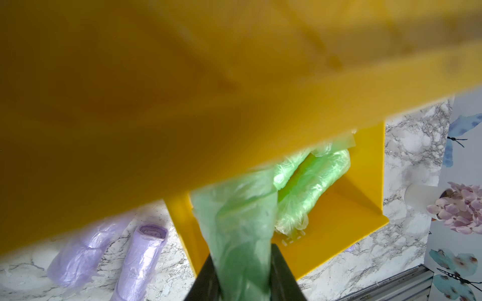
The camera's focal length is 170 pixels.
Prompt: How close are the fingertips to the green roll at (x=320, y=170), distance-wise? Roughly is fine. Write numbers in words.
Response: Eleven centimetres

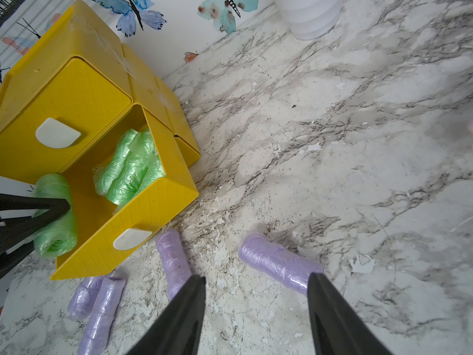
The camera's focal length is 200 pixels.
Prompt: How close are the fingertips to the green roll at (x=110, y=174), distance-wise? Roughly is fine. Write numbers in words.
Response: Thirty centimetres

